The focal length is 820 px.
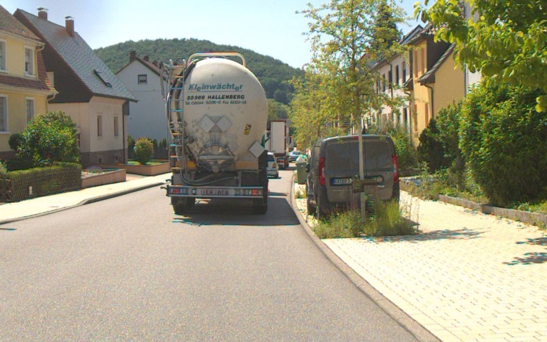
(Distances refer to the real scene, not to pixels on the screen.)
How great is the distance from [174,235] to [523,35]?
7306mm

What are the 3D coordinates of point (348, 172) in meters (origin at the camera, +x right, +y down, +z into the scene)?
(1.56, 0.03, 17.36)

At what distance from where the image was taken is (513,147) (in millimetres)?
17354

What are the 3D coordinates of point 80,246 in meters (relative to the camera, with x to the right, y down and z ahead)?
(-3.32, 1.23, 13.82)

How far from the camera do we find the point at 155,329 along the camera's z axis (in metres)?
7.37

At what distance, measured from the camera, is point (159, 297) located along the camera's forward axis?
29.5 feet

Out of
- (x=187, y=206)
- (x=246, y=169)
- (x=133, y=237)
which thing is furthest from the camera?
(x=187, y=206)

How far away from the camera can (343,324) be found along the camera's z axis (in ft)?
25.3

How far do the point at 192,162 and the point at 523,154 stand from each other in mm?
7466

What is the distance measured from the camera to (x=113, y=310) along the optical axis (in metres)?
8.09

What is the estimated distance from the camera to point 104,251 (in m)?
13.2

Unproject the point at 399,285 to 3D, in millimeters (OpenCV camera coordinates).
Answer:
(1479, 1279, 9796)

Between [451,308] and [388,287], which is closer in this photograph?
[451,308]

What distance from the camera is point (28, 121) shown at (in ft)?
128

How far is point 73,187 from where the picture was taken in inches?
1260

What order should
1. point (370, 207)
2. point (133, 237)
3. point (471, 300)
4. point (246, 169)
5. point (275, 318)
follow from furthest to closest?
1. point (246, 169)
2. point (370, 207)
3. point (133, 237)
4. point (471, 300)
5. point (275, 318)

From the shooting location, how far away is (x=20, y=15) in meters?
49.2

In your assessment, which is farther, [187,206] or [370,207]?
[187,206]

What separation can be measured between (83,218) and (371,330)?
45.3 ft

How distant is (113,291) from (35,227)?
28.8 ft

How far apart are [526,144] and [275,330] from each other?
11.4m

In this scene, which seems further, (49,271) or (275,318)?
(49,271)

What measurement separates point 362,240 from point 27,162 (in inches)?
869
